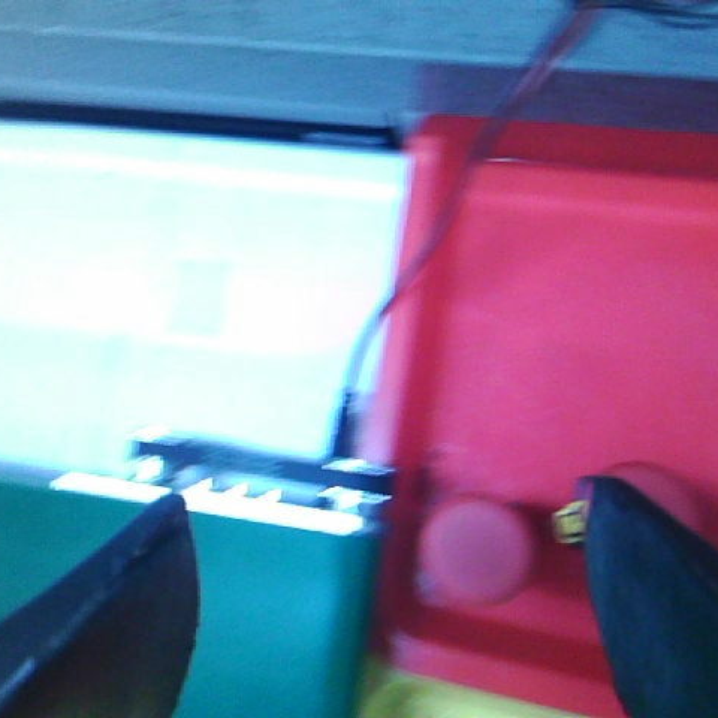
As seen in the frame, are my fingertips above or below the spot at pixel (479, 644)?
above
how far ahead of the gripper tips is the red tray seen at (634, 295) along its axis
9.0 in
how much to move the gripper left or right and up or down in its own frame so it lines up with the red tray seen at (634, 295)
4.4 in right, 1.1 in down
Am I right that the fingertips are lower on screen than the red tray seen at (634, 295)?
yes
